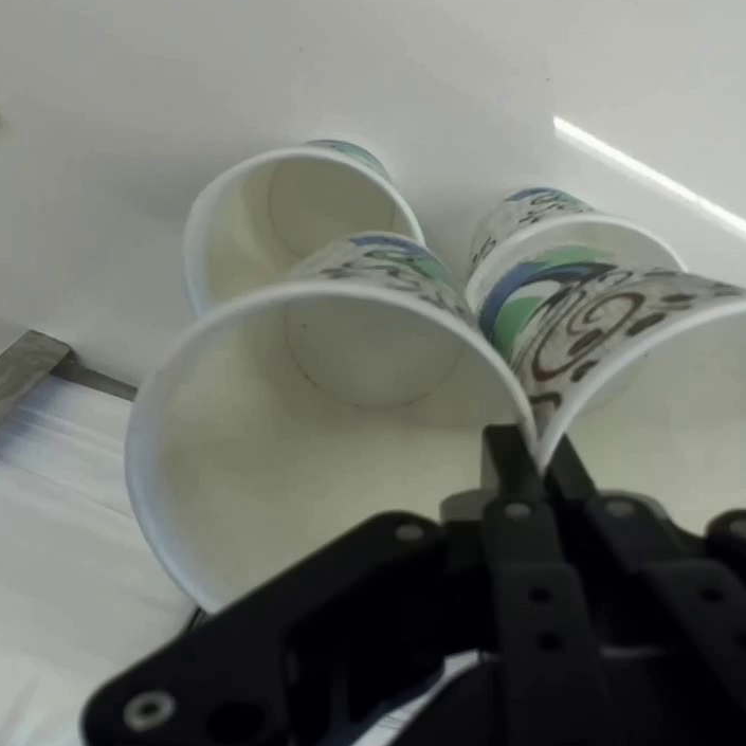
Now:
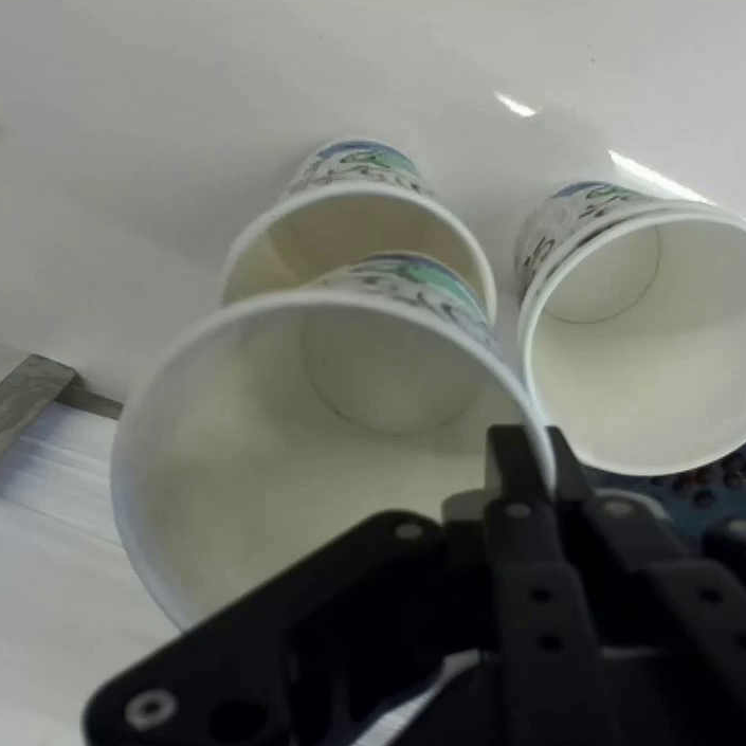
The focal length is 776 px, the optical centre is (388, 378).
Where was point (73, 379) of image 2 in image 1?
[67, 354]
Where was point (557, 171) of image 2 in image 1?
[511, 177]
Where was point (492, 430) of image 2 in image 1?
on the gripper
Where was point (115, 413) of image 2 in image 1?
[108, 388]
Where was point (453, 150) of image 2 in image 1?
[419, 154]
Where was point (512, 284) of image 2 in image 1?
[465, 276]
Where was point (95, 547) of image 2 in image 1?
[85, 506]
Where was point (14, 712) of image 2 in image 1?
[8, 654]
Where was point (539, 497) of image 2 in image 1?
on the gripper
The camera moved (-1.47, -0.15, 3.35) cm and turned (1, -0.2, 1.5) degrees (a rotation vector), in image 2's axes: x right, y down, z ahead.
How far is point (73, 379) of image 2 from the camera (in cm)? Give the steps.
Match in image 1: (67, 354)
Lens distortion: small
Without the rotation = (67, 354) rotated by (-1, 0.2, -1.5) degrees = (70, 376)
Shift in x = 70 - 73 = -3 px, too small to triangulate
Depth by eye ≈ 38.1 cm
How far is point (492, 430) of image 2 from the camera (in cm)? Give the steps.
Match in image 1: it moves with the camera, so can't triangulate
Depth by eye ≈ 16.4 cm
